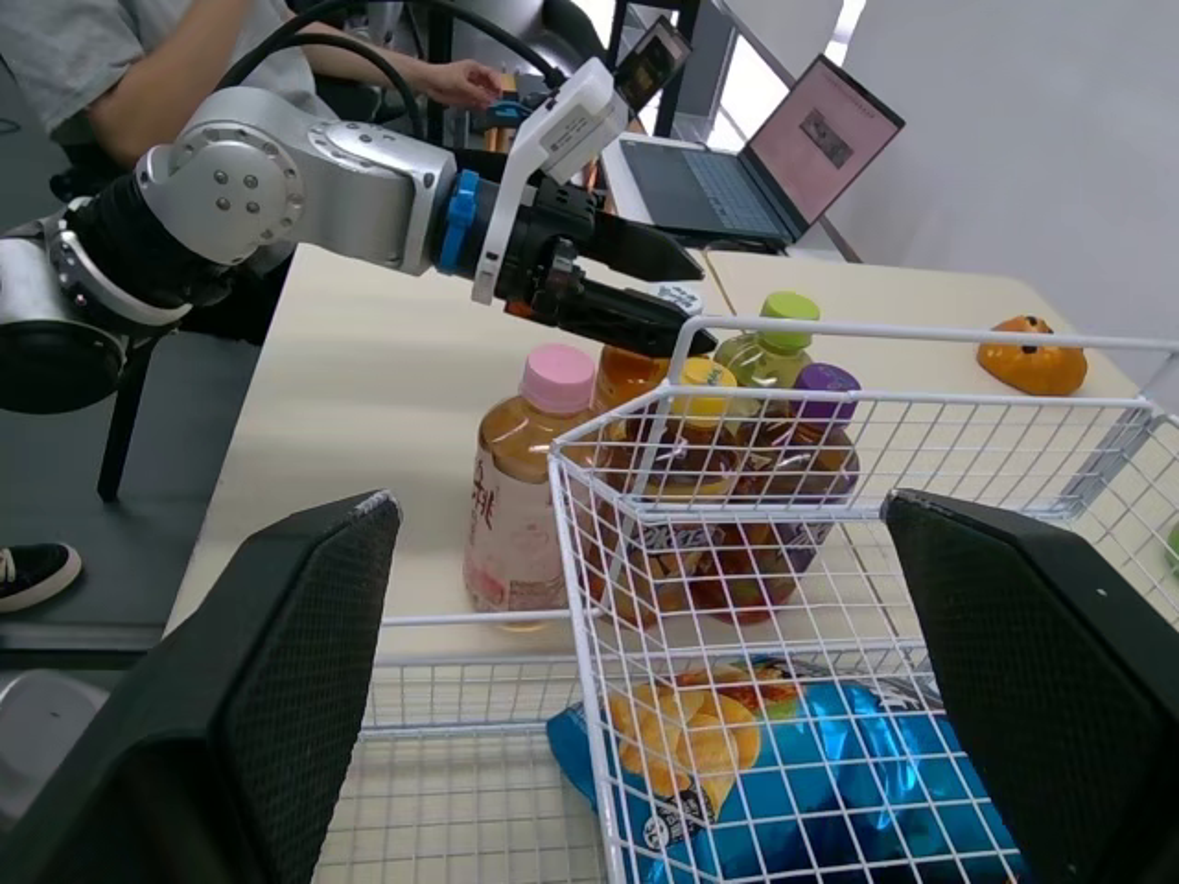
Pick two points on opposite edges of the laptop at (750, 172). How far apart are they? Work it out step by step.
Real size: about 41.8 cm
Edges: (651, 216), (891, 112)
Size in the image = sqrt((891 - 651)^2 + (216 - 112)^2) = 262 px
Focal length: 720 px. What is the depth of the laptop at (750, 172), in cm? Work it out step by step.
Depth = focal length * real size / size in the image = 720 * 41.8 / 262 = 114.9 cm
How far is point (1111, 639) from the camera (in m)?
0.06
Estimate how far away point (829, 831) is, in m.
0.26
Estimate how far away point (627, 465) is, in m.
0.33
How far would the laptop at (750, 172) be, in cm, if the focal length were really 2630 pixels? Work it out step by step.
Depth = focal length * real size / size in the image = 2630 * 41.8 / 262 = 419.6 cm
